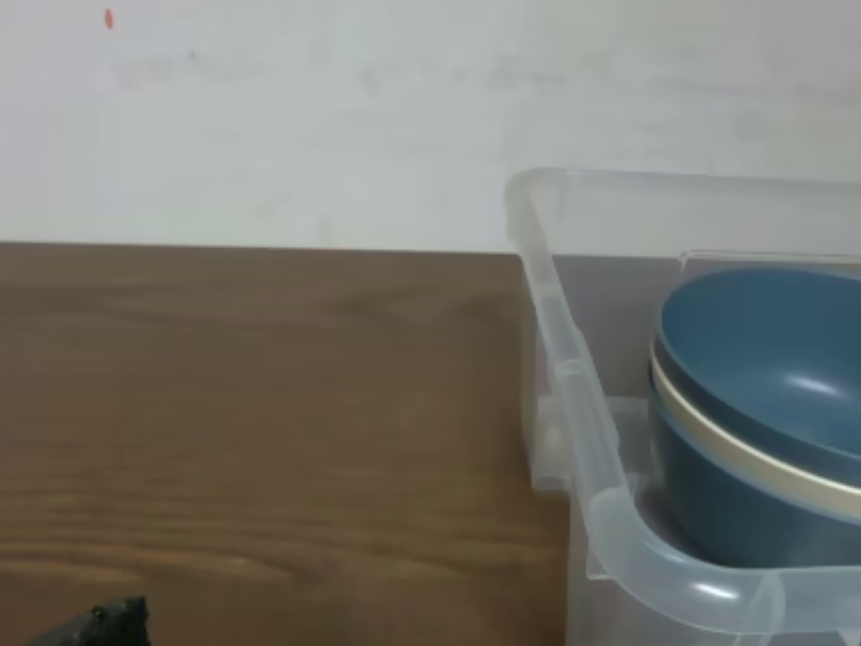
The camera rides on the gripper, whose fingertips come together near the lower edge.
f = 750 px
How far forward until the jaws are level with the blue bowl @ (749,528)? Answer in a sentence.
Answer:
That'd be 153 mm.
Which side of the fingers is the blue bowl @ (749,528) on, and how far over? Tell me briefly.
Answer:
97 mm to the right, more or less.
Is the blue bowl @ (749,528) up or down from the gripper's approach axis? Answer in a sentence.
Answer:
Move the gripper down.
